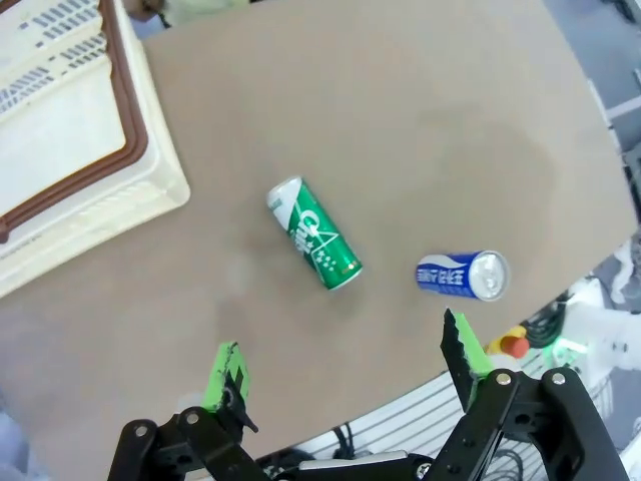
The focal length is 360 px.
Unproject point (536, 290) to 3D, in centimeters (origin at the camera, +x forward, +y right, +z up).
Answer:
(50.9, 34.3, -7.0)

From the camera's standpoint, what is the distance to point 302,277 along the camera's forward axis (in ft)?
1.460

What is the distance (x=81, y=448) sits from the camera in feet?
1.231

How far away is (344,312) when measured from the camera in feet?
1.483

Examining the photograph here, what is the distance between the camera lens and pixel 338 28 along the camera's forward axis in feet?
1.549

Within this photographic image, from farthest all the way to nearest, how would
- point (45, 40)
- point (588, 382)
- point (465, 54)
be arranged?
point (588, 382) → point (465, 54) → point (45, 40)

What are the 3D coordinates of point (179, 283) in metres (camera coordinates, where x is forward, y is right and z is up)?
(0.417, -0.172, -0.044)

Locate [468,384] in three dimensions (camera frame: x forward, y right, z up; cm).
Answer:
(10.6, 4.8, -4.5)

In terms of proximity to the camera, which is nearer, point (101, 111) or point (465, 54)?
point (101, 111)

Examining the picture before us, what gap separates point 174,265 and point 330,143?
24.9 centimetres

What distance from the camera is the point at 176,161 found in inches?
16.19

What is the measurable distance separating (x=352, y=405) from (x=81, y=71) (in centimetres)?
58.5

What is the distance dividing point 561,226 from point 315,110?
1.465 feet

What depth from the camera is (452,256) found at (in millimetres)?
407

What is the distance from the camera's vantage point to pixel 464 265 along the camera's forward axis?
1.174 feet

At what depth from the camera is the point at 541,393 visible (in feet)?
0.293

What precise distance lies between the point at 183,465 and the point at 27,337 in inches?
18.08

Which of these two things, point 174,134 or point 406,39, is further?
point 406,39

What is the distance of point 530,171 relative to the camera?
51.9 centimetres

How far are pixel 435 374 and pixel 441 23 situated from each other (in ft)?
1.821

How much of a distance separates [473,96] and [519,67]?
5.83 inches

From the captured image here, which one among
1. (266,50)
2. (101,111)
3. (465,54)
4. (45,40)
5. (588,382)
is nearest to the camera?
(45,40)
